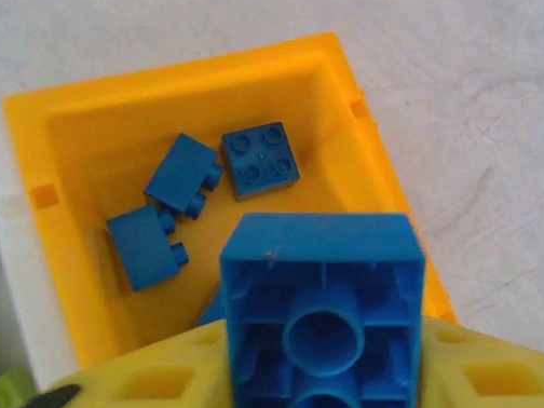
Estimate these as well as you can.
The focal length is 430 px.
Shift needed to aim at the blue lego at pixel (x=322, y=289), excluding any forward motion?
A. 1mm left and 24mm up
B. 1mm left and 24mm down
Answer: A
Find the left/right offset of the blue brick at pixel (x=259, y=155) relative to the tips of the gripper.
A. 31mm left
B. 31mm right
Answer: A
